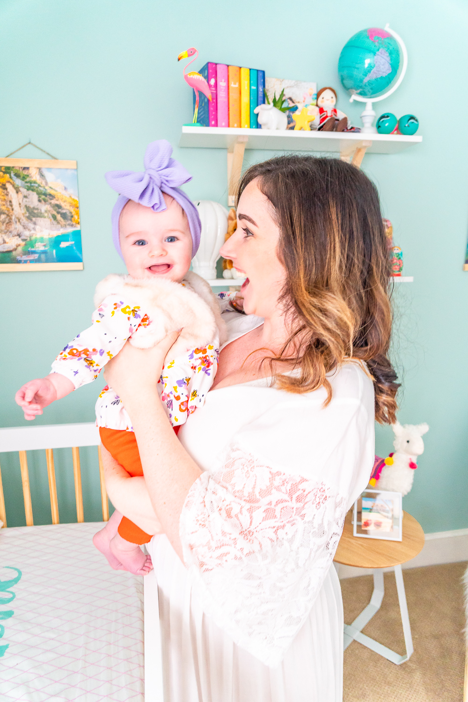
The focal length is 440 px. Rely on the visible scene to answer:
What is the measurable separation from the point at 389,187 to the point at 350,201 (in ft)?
4.59

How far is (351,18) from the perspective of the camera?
2008mm

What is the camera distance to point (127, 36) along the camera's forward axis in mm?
1800

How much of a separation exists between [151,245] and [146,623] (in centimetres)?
81

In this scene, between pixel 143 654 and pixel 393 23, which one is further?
pixel 393 23

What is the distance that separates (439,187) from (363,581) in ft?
6.94

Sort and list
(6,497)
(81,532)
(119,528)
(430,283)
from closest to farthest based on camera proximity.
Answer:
(119,528) < (81,532) < (6,497) < (430,283)

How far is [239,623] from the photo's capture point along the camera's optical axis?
0.74 metres

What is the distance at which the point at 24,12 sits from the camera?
1.70 meters

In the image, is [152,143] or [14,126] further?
[14,126]

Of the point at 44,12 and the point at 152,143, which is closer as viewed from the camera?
the point at 152,143

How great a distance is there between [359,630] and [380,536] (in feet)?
1.77

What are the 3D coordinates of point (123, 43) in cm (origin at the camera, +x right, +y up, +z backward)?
(-45, 125, -180)

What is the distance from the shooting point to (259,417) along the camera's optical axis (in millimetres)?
851

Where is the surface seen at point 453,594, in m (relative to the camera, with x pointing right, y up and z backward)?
(1.15, -1.27, -2.31)

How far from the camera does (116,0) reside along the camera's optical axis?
69.6 inches

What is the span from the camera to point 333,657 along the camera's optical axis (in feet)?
3.30

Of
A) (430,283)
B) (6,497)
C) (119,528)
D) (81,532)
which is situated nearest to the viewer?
(119,528)

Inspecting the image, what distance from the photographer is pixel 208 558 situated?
0.73 meters

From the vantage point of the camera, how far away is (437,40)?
2100 millimetres

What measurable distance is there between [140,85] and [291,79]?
2.21 feet

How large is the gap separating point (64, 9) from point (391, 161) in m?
1.55

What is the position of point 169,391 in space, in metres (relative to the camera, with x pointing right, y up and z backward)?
(-0.14, -0.09, -0.95)
